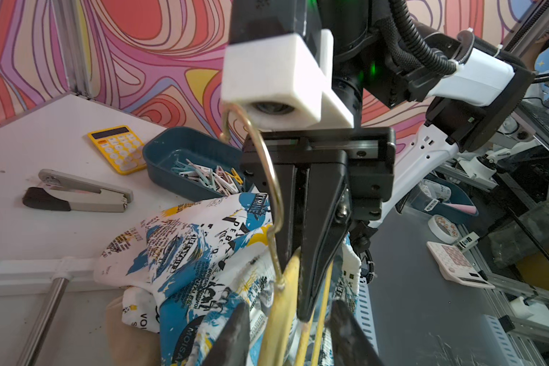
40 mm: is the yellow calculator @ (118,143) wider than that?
Yes.
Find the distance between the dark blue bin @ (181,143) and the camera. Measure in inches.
About 24.9 in.
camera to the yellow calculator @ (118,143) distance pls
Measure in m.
About 0.571 m.
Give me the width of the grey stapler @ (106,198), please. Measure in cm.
About 5.8 cm.
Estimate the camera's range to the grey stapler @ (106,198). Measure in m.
About 0.455 m.
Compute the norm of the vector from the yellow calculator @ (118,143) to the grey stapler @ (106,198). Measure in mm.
About 171 mm.
